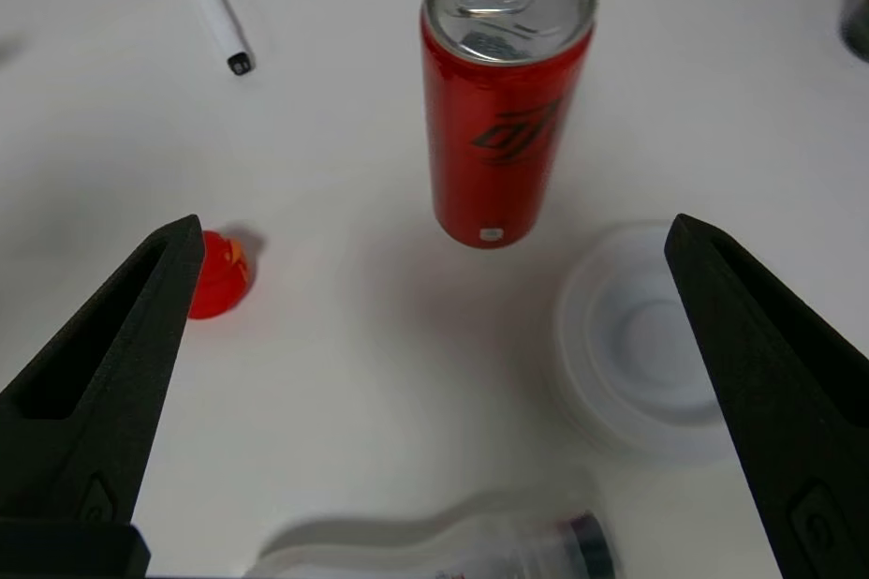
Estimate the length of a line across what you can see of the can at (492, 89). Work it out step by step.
Physical size ≈ 5.1 cm
Endpoints: (424, 89), (573, 89)
Size in pixels = 573 - 424 = 149 px
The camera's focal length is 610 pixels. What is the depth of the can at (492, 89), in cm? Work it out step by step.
Depth = focal length × physical size / size in pixels = 610 × 5.1 / 149 = 20.9 cm
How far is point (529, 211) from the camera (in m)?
0.289
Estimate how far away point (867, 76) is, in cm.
34.6
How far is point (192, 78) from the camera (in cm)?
37.8
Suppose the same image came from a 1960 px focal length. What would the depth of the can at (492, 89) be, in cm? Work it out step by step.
Depth = focal length × physical size / size in pixels = 1960 × 5.1 / 149 = 67.1 cm
